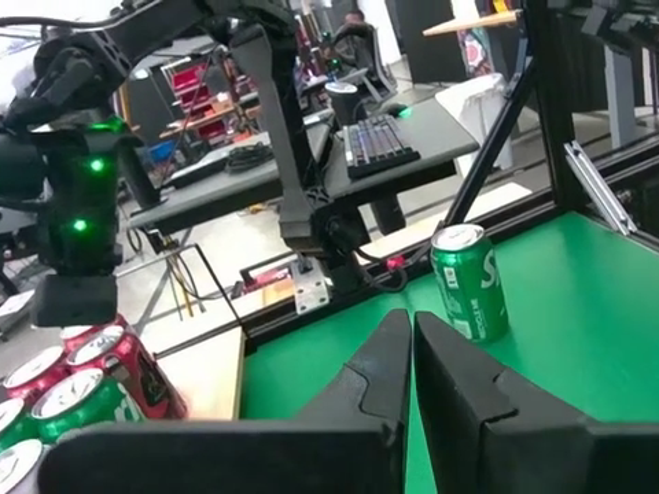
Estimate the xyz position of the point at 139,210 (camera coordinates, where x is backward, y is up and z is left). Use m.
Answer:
(-1.105, 0.087, 0.450)

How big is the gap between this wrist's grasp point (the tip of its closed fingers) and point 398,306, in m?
0.508

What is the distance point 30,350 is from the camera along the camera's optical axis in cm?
319.1

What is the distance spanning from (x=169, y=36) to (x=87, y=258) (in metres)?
0.221

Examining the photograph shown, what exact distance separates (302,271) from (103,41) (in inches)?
18.02

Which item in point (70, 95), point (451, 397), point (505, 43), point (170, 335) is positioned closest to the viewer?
point (451, 397)

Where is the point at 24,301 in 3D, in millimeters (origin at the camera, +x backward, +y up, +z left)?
(-3794, -439, 2449)

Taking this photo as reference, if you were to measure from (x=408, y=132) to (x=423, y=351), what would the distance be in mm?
1122

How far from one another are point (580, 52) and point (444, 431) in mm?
3213

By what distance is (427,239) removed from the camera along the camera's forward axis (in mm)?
718

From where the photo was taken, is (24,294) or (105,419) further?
(24,294)

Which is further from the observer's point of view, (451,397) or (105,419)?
(105,419)

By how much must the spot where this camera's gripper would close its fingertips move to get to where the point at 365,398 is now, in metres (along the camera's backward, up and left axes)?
(0.046, -0.001, 0.015)

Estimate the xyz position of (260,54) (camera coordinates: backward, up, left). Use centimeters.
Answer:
(-53.9, 23.0, 8.1)

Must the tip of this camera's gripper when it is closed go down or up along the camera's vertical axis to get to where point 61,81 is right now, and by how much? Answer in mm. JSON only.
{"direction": "up", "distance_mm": 147}

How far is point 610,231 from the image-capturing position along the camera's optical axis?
0.563 m

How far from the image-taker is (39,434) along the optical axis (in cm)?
37.9

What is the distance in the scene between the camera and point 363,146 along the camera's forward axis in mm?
1060

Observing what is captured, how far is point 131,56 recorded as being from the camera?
1.347ft

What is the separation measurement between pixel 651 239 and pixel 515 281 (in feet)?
0.573

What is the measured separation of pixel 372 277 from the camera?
67.5 centimetres

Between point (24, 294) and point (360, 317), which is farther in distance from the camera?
point (24, 294)

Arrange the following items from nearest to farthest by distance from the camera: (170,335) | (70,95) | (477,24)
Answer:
(70,95) → (170,335) → (477,24)

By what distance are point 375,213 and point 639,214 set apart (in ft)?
4.982

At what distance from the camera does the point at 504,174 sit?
110.04 inches

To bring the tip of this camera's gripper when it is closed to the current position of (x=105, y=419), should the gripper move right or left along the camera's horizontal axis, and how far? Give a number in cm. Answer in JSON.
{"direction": "left", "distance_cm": 20.0}

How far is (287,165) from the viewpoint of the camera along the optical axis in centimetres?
58.8
